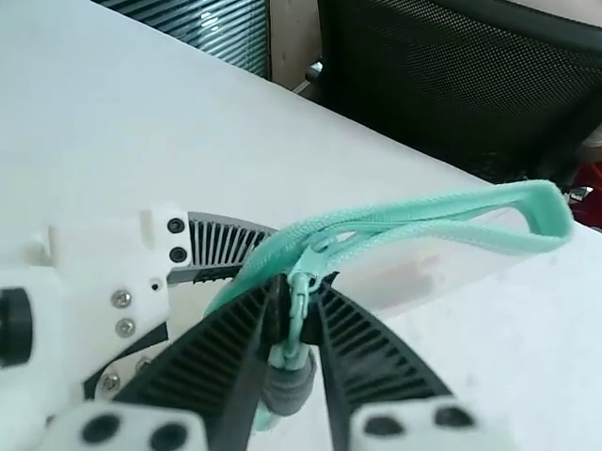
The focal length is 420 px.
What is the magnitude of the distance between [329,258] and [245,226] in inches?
1.71

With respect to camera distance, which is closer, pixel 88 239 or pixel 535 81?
pixel 88 239

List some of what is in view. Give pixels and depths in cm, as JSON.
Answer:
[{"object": "pouch", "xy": [423, 224], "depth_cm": 14.9}, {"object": "tabletop", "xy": [113, 122], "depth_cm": 44.9}]

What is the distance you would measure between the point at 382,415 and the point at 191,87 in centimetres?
50.6

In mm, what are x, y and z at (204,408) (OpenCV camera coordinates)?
(-20, 34, 80)

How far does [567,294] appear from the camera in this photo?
0.413 m

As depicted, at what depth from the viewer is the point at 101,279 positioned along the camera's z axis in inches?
4.91

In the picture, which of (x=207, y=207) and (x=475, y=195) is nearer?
(x=475, y=195)

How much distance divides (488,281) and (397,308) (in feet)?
0.341

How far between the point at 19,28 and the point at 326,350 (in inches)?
24.74

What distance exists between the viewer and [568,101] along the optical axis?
47.7cm

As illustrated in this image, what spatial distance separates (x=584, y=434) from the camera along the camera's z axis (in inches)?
12.84

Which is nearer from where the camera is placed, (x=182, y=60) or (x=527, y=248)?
(x=527, y=248)

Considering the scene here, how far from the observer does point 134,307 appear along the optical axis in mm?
129

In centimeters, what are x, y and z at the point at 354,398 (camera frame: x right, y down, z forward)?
(0.8, 3.3, 8.1)

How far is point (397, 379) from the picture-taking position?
0.087 m

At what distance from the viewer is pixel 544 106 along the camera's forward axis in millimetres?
494

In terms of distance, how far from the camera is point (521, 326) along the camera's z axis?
0.379 metres
